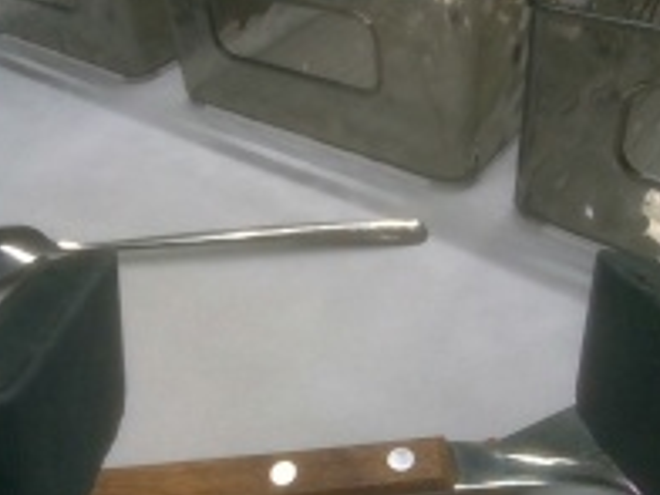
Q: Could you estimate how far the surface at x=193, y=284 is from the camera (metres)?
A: About 0.247 metres
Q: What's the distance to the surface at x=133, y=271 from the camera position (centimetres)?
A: About 25.6 centimetres
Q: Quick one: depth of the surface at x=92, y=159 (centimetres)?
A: About 31.4 centimetres
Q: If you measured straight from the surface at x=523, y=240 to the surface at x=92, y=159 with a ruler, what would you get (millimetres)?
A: About 184 millimetres
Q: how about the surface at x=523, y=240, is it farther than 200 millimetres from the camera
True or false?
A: True
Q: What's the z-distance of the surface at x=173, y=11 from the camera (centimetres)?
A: About 31.2 centimetres
